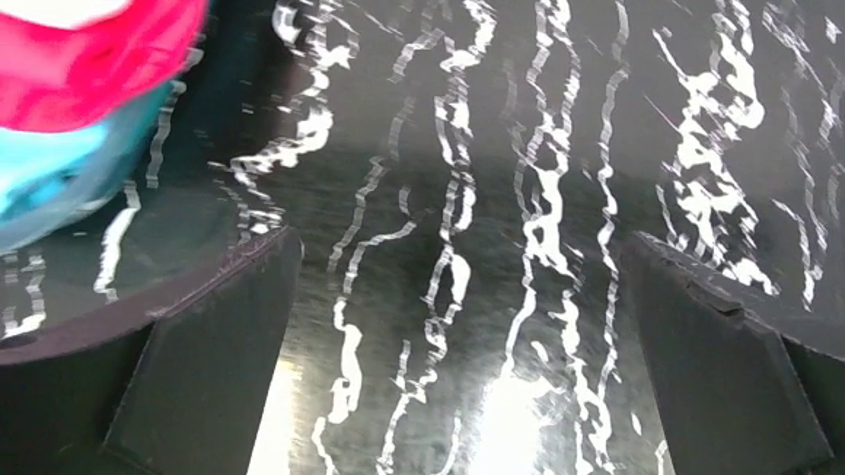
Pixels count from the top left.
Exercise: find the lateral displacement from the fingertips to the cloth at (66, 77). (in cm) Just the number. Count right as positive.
-16.8
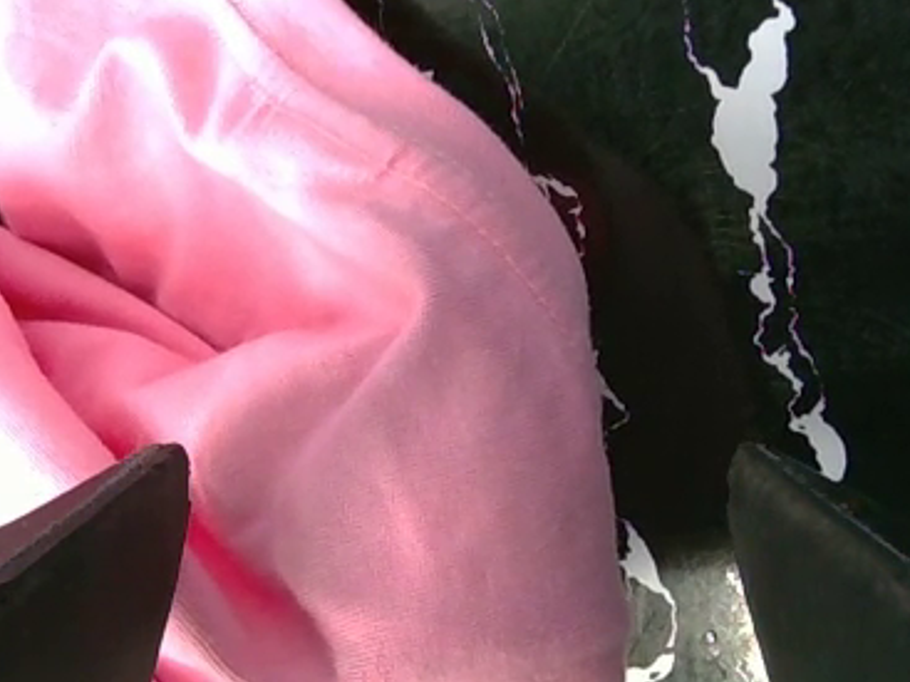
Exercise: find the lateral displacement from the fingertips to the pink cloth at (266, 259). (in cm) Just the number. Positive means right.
-3.5
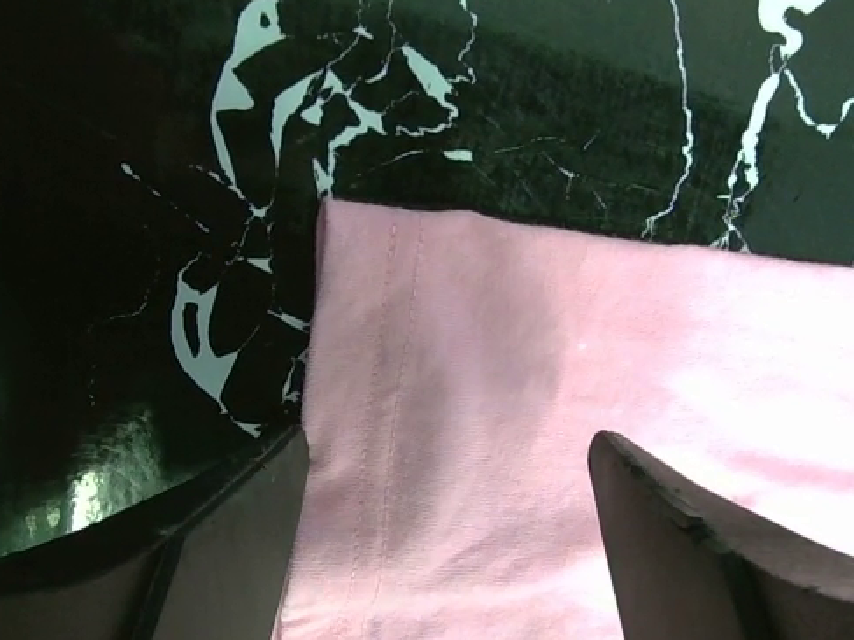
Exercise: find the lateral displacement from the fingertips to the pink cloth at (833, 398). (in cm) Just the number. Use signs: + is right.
11.3
